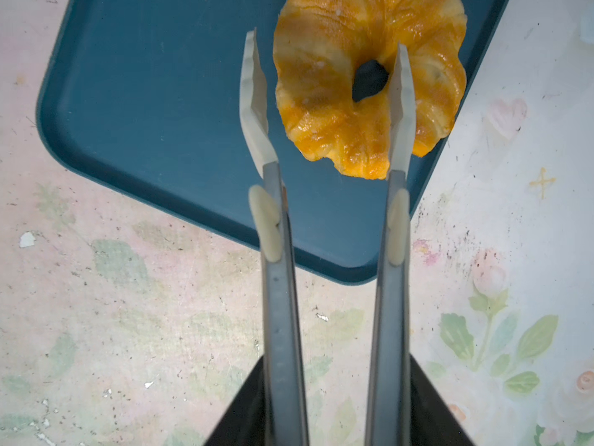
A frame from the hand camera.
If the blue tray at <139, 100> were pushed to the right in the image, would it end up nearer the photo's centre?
yes
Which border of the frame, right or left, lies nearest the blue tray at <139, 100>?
left
